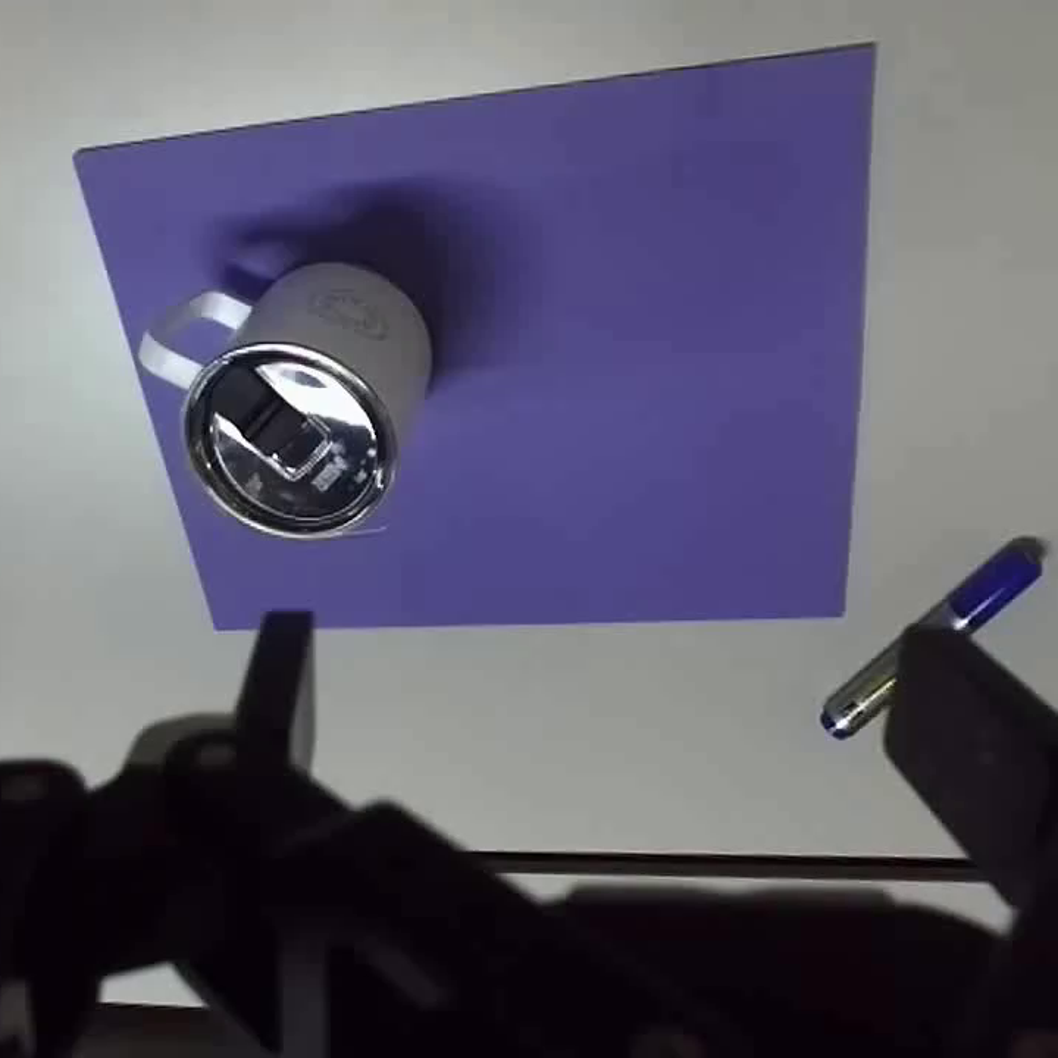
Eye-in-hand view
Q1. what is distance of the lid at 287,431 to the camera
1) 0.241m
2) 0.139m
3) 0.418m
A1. 3)

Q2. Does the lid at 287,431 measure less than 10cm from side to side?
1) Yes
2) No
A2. 1)

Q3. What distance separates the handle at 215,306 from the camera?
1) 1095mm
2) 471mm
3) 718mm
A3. 2)

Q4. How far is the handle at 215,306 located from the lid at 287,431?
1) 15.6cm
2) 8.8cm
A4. 2)

